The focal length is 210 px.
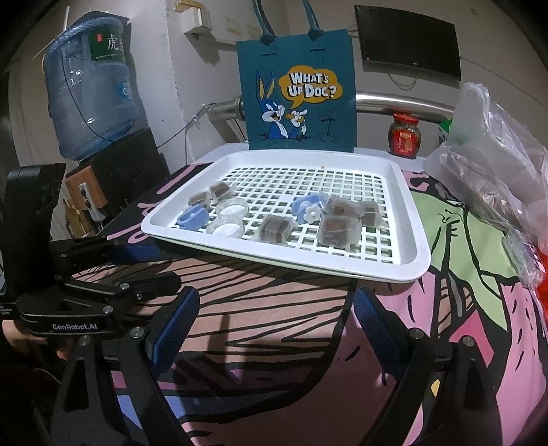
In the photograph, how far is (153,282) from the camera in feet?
0.442

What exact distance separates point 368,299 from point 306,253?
0.224 feet

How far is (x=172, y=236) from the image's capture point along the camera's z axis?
19.5 cm

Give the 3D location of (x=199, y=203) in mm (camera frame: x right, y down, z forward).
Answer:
(-97, -34, 258)

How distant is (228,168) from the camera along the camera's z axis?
0.383m

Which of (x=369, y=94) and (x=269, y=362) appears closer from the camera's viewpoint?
(x=269, y=362)

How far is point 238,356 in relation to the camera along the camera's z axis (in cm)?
13.3

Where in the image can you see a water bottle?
[89,89]

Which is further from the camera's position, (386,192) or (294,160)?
(294,160)

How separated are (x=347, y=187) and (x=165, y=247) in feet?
0.854

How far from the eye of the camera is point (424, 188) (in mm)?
283

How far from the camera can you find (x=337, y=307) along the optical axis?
157mm

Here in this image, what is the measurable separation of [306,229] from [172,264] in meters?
0.155

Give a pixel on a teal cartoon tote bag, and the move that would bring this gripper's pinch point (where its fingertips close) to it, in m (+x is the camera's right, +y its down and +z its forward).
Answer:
(301,89), offset (0.057, -0.344, 0.255)

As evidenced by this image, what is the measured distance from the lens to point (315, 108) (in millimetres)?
399

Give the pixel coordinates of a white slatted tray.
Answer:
(411,261)

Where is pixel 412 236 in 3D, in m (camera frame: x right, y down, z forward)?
(0.124, 0.006, 0.162)

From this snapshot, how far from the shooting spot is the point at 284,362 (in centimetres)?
12.7

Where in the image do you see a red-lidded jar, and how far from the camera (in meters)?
[404,136], 0.377 meters

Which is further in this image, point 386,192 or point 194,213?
point 386,192

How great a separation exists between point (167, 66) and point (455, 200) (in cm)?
70.4
